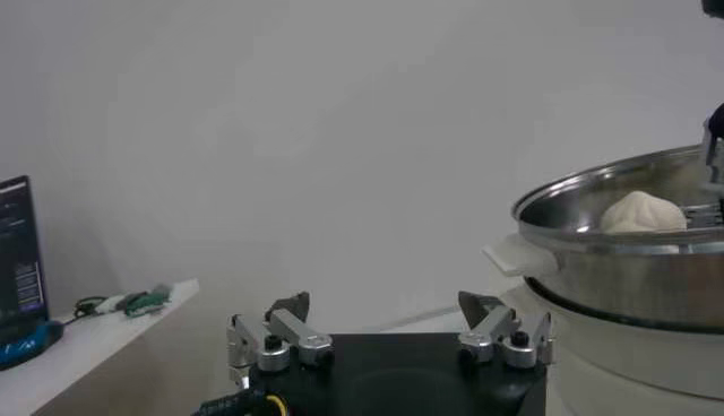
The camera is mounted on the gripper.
Question: Give the depth of the spot at pixel (100, 217) relative to the camera. Tell me briefly.
Answer: About 0.706 m from the camera.

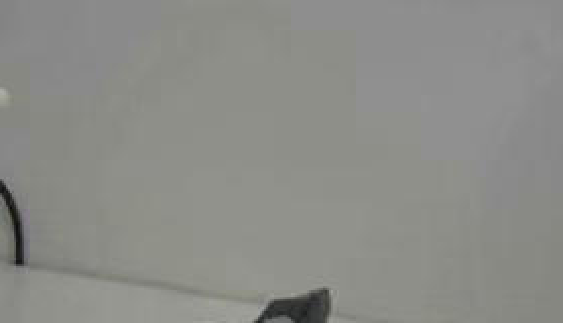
Question: Give the depth of the spot at pixel (78, 295) relative to the camera. Tell me briefly.
Answer: About 0.595 m from the camera.

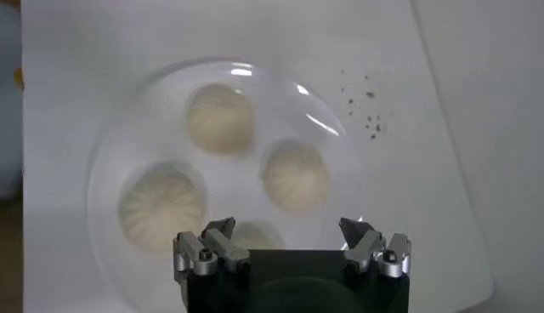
Question: Give the depth of the spot at pixel (507, 253) relative to the camera. Tell me briefly.
Answer: About 0.390 m from the camera.

